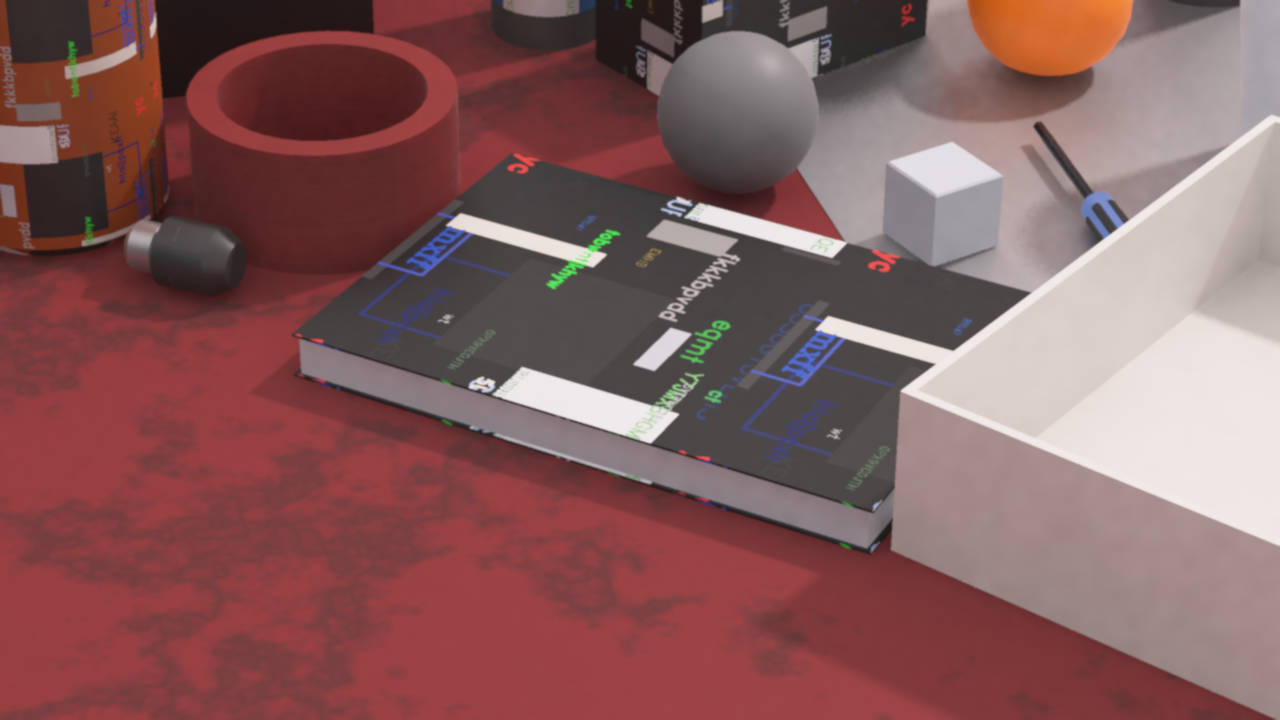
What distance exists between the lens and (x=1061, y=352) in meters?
1.046

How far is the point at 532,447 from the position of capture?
3.443 ft

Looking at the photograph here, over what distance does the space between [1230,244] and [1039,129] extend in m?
0.121

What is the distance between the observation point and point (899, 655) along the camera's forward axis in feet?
3.146

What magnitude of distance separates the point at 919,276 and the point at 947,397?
0.128 meters

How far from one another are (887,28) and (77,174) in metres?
0.342

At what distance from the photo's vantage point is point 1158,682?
3.113ft

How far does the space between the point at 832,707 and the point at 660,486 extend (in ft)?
0.399

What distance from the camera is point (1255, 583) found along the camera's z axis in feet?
3.009

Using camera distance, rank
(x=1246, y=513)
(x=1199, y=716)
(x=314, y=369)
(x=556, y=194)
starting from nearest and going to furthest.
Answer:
1. (x=1199, y=716)
2. (x=1246, y=513)
3. (x=314, y=369)
4. (x=556, y=194)

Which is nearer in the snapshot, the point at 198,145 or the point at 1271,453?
the point at 1271,453

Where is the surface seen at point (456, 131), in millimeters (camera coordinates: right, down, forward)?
(-66, -82, 1163)

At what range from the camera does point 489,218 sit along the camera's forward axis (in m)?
1.145

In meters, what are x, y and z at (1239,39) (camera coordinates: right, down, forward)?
(0.243, -0.130, 1.308)

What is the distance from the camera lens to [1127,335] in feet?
3.554

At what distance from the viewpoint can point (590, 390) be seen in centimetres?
105.0

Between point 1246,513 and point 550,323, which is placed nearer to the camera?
point 1246,513
